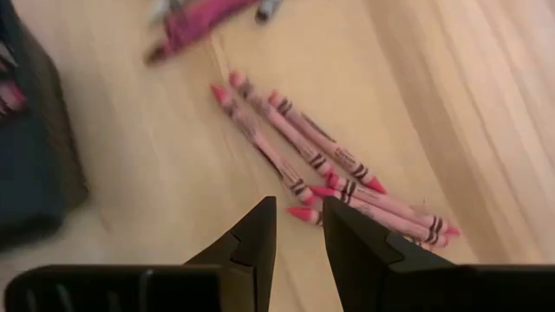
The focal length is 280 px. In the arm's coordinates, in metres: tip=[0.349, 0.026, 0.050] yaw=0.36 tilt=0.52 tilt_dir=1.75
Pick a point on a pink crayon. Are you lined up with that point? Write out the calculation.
Pink crayon: at (297, 118)
Going straight down, the gripper lands at: (282, 203)
Error right in the picture ~ 0.008 m
Error up in the picture ~ 0.050 m
Picture right, in the arm's axes = (cos(yaw), sin(yaw)) = (cos(0.36), sin(0.36)) = (0.936, 0.352)
Picture up, in the arm's axes = (-sin(yaw), cos(yaw)) = (-0.352, 0.936)
Move = error right * picture right + error up * picture up = 0.008 * (0.936, 0.352) + 0.050 * (-0.352, 0.936) = (-0.010, 0.050) m
Goal = tip + move = (0.349, 0.026) + (-0.010, 0.050) = (0.339, 0.076) m
Length of the move = sqrt((-0.010)**2 + 0.050**2) = 0.051 m
Lined up (within 0.02 m)? 0.051 >= 0.02, so no
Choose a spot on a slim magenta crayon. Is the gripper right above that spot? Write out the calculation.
Slim magenta crayon: at (293, 182)
Going straight down, the gripper lands at: (282, 203)
Error right in the picture ~ 0.006 m
Error up in the picture ~ 0.013 m
Picture right, in the arm's axes = (cos(yaw), sin(yaw)) = (cos(0.36), sin(0.36)) = (0.936, 0.352)
Picture up, in the arm's axes = (-sin(yaw), cos(yaw)) = (-0.352, 0.936)
Move = error right * picture right + error up * picture up = 0.006 * (0.936, 0.352) + 0.013 * (-0.352, 0.936) = (0.001, 0.014) m
Goal = tip + move = (0.349, 0.026) + (0.001, 0.014) = (0.350, 0.040) m
Length of the move = sqrt(0.001**2 + 0.014**2) = 0.014 m
Lined up (within 0.02 m)? 0.014 < 0.02, so yes
